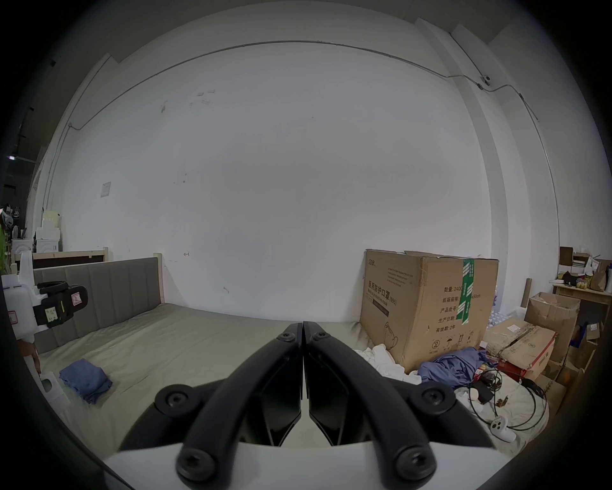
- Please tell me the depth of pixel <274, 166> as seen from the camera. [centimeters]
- about 113.3 cm
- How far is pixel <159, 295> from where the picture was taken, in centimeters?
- about 105.5 cm
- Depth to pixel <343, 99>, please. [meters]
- about 1.119 m
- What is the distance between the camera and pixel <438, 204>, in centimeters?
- about 113.2 cm
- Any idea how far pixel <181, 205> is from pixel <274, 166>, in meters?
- about 0.756 m
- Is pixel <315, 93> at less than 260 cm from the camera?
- yep
